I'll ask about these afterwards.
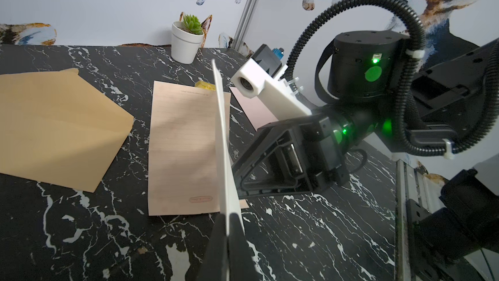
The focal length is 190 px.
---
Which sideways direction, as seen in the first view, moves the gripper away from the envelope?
Right
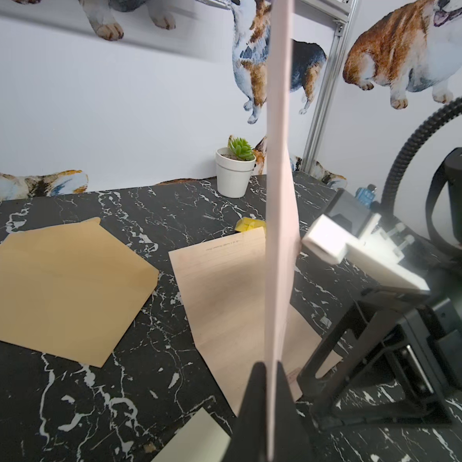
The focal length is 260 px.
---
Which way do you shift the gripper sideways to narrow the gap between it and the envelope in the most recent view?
Left
